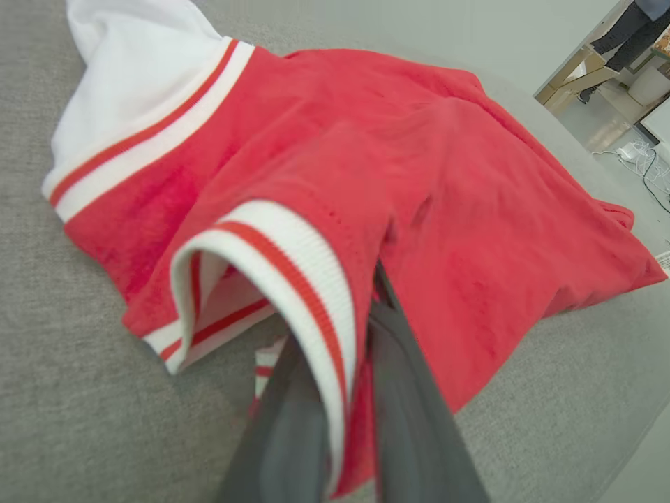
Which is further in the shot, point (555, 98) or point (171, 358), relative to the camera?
point (555, 98)

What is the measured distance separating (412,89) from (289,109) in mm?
151

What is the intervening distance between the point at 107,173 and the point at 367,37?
0.331m

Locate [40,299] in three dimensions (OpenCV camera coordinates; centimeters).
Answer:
(-9.3, 1.5, 10.6)

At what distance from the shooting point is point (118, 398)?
4.09 inches

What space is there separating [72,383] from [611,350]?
319mm

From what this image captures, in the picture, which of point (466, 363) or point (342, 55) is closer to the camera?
point (466, 363)

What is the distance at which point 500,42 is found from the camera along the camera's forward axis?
0.820m

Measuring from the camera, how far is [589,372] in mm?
220

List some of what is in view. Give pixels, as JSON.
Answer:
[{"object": "striped sleeve cuff", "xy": [306, 279]}]

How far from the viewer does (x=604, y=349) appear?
241mm

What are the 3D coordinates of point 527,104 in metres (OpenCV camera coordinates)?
(0.291, -0.222, 0.498)

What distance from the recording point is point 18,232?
112 millimetres

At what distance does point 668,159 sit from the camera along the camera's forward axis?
114.42 inches

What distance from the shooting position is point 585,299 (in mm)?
230

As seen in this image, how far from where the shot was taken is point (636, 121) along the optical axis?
3186 millimetres

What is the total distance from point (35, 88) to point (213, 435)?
0.530ft

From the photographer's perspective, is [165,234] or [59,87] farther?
[59,87]
